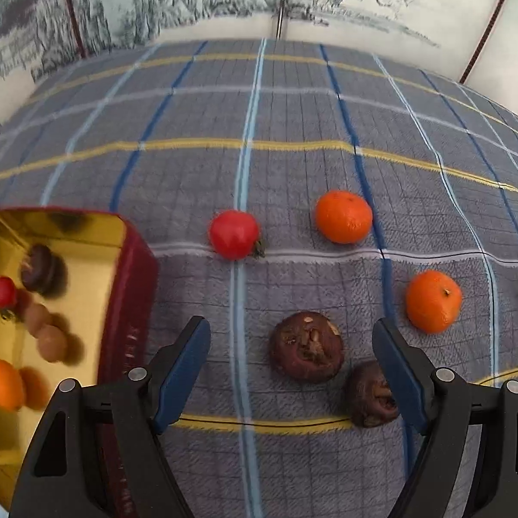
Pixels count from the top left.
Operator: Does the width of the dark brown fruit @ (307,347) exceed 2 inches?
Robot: No
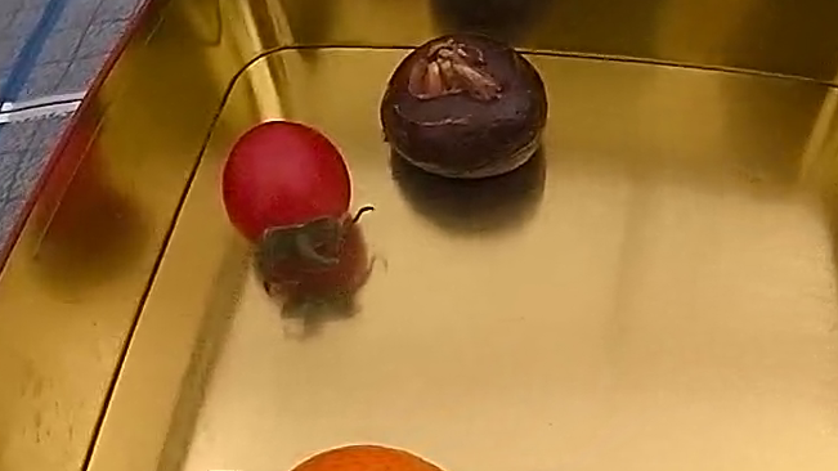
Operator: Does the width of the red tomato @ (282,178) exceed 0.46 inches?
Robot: Yes
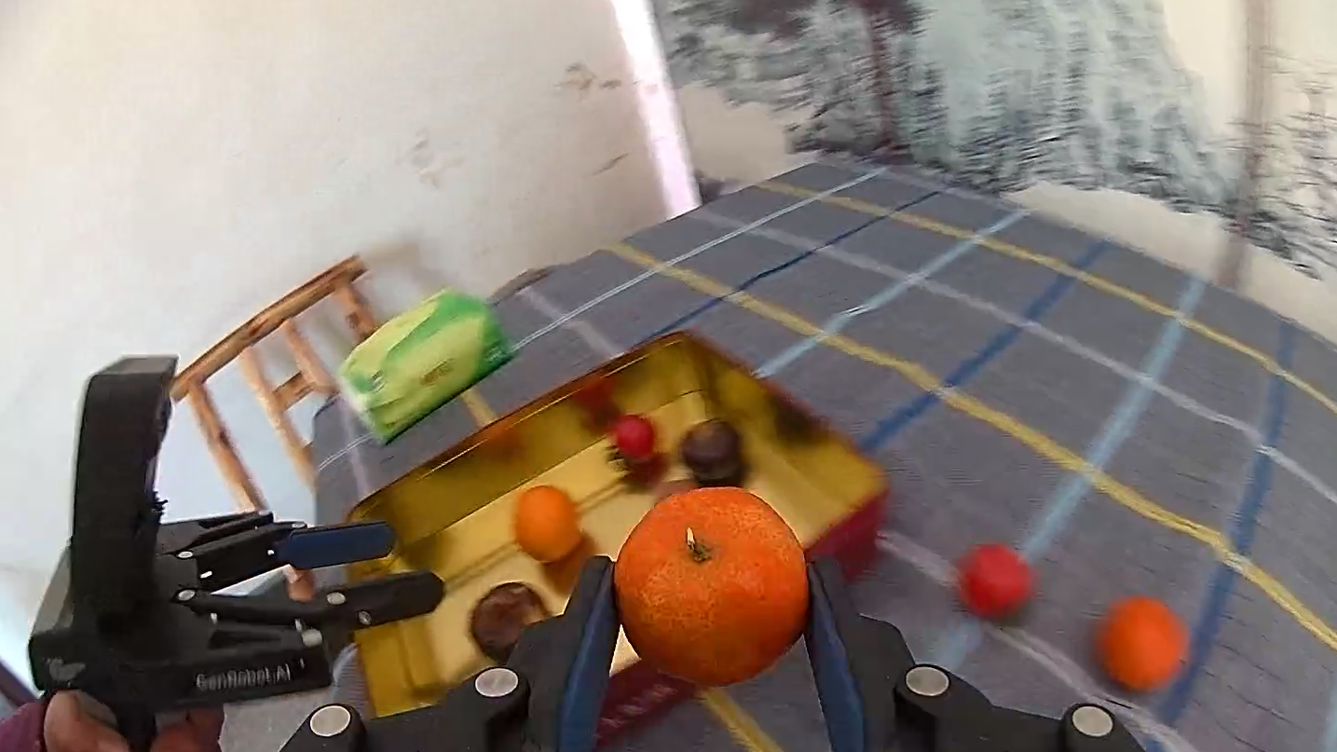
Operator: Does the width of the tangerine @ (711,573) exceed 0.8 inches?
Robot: Yes
